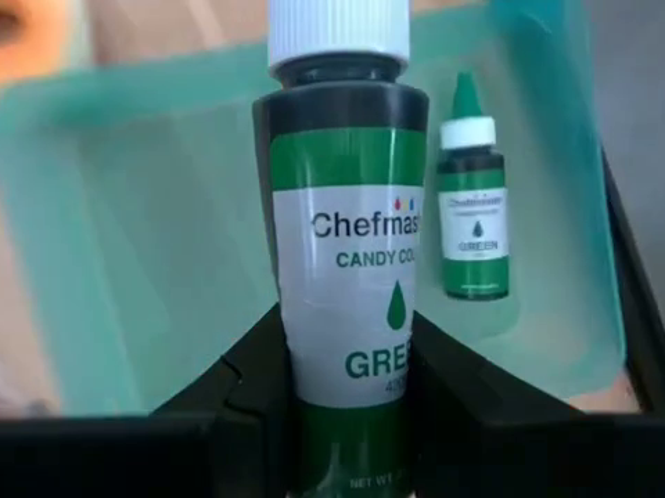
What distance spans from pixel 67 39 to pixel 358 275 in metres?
0.193

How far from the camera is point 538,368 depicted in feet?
0.895

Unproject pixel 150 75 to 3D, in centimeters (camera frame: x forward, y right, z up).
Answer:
(22.7, -9.5, 9.0)

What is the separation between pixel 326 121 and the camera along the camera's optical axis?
7.3 cm

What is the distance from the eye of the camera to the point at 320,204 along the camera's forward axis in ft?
0.246

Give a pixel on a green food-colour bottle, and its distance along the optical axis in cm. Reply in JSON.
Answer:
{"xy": [345, 208], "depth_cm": 7.4}

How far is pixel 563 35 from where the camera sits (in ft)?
0.657

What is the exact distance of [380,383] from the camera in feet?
0.256

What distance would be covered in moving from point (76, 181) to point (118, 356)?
97mm

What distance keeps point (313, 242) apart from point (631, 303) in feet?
0.865

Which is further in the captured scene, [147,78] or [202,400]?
[147,78]

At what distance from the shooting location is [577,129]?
21.1cm

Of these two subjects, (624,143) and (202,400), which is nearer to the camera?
(202,400)

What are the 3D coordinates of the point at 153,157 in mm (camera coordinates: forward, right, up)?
(232, -95, 49)

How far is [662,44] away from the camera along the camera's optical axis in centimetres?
127.1

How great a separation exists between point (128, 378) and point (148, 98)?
152 mm

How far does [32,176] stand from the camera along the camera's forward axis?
22.1 cm

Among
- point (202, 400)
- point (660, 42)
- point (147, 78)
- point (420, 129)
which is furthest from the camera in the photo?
point (660, 42)
